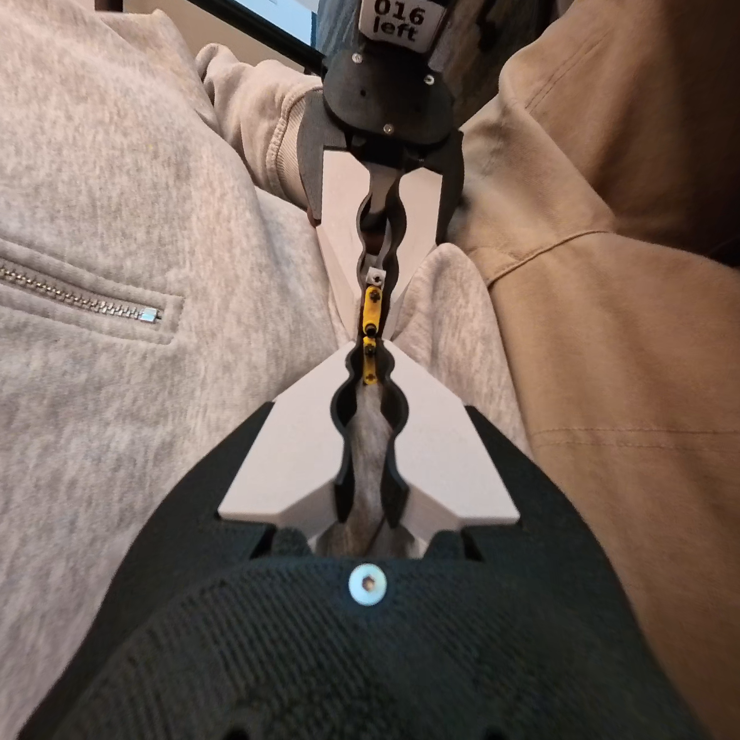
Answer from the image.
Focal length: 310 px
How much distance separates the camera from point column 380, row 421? 0.145m.
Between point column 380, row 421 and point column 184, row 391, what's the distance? My estimate is 0.085m.
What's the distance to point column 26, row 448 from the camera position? I'd say 0.097m.
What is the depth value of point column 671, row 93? Roughly 0.140m.
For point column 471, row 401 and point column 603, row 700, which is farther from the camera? Point column 471, row 401 is further away.
